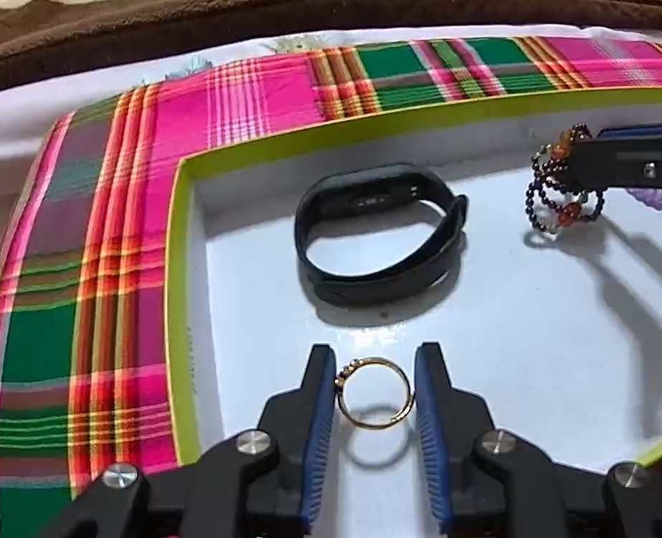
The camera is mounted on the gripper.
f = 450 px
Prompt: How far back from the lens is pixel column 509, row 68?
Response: about 9.6 inches

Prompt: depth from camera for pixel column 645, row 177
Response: about 4.6 inches

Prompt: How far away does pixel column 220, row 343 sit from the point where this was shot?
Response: about 6.1 inches

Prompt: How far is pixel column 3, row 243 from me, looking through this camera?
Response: about 7.6 inches

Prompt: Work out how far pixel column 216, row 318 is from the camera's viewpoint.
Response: about 6.4 inches

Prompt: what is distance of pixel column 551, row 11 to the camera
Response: about 14.3 inches

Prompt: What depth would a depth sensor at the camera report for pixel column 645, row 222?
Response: about 6.7 inches

